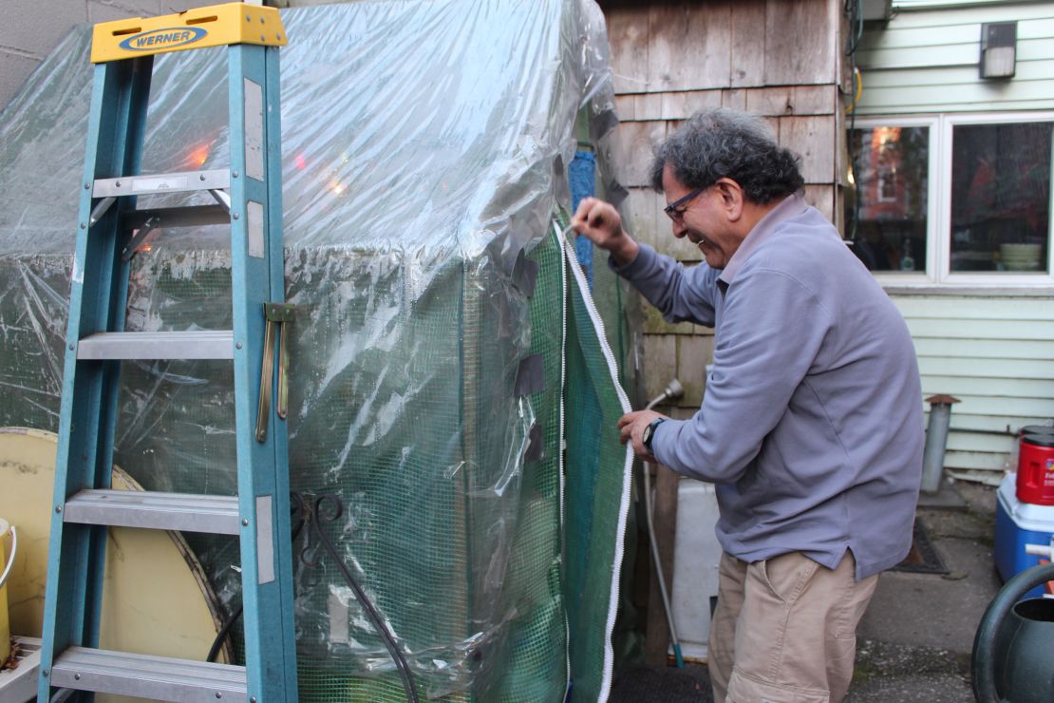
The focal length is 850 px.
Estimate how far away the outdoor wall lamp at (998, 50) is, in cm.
510.2
